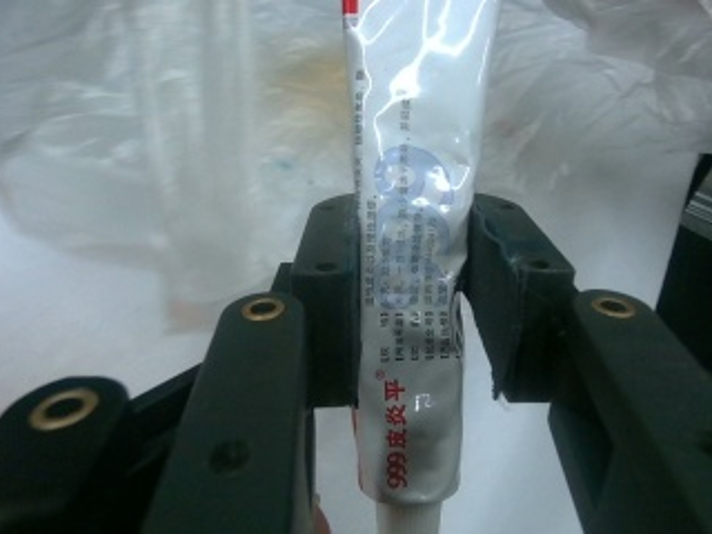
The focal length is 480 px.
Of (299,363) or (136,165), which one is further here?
(136,165)

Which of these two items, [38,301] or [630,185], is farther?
[630,185]

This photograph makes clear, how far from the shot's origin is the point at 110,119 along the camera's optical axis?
31.8 cm

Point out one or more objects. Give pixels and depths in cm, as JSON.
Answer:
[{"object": "silver ointment tube", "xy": [421, 167], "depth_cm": 8.8}]

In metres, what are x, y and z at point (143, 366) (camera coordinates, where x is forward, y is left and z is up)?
(0.229, 0.098, -0.046)

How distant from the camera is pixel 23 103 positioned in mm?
326

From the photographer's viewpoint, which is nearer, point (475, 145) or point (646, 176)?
point (475, 145)

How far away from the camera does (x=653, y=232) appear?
10.87 inches

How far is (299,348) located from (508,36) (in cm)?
36.7

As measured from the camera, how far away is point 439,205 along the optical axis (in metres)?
0.090

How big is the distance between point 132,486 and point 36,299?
22.7cm

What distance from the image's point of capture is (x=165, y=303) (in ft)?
0.810

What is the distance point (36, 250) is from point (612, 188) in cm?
33.3

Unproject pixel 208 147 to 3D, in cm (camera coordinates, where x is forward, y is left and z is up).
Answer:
(30.4, 9.0, 7.3)

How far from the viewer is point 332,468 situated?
0.205 metres

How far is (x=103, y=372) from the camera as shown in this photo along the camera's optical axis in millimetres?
227

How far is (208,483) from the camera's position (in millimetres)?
48

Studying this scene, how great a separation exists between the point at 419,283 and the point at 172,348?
174 millimetres
